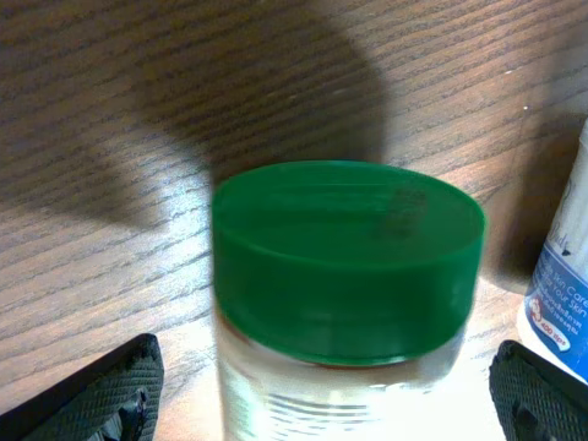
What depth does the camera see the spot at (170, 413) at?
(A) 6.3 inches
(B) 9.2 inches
A
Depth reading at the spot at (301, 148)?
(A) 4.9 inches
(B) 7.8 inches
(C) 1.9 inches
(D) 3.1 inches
A
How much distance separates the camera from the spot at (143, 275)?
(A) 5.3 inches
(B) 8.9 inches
A
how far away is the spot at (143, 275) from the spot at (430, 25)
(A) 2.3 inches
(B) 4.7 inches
B
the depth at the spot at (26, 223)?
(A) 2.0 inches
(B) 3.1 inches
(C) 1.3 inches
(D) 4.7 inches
D
